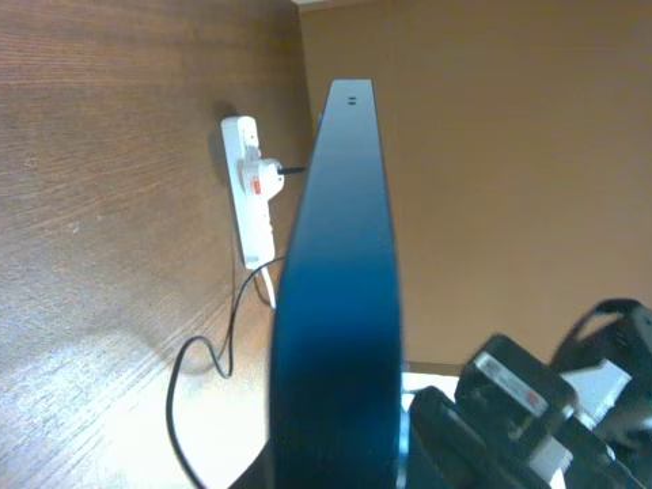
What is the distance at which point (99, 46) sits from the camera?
37.9 cm

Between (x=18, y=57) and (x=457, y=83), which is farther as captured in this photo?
(x=457, y=83)

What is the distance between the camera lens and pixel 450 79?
2.802 ft

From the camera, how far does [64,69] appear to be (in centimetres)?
34.5

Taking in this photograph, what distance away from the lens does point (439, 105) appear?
0.872m

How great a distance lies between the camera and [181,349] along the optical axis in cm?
47.7

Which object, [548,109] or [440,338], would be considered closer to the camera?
[548,109]

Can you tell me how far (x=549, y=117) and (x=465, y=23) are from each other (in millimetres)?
242

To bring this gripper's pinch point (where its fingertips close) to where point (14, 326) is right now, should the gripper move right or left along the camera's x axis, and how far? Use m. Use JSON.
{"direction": "left", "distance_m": 0.209}

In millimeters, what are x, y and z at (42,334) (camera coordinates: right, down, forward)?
(-197, 63, 321)

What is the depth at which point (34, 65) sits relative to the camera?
1.054ft

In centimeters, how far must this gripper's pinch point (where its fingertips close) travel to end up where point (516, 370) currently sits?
11.2

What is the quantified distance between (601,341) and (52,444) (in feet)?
1.218

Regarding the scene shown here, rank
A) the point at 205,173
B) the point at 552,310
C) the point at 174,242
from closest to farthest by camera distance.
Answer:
the point at 174,242 → the point at 205,173 → the point at 552,310

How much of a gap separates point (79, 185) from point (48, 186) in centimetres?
2.8

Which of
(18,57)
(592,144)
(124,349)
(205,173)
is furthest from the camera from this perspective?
(592,144)

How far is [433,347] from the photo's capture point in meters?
1.035

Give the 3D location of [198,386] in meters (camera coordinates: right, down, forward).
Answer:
(-0.142, 0.160, 0.507)

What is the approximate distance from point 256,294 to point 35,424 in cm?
36.1

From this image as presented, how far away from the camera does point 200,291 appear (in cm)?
51.4

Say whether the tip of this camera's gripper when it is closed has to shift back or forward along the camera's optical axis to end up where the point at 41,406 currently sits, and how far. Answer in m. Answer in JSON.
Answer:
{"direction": "forward", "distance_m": 0.223}

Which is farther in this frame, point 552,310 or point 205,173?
point 552,310

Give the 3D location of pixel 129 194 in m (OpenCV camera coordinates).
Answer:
(-0.176, -0.045, 0.409)

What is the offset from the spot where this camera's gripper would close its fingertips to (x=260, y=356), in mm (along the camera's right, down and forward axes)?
(-102, 133, 569)

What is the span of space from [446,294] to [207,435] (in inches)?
24.77

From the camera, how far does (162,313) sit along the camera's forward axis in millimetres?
449

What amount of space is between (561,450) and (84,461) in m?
0.345
